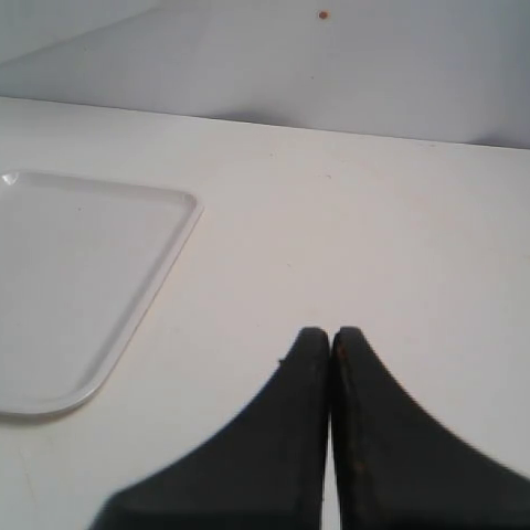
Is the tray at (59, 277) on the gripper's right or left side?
left
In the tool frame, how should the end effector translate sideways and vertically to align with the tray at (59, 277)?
19.4 centimetres to the left, 9.4 centimetres down
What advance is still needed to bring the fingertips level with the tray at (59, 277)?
about 27.6 centimetres
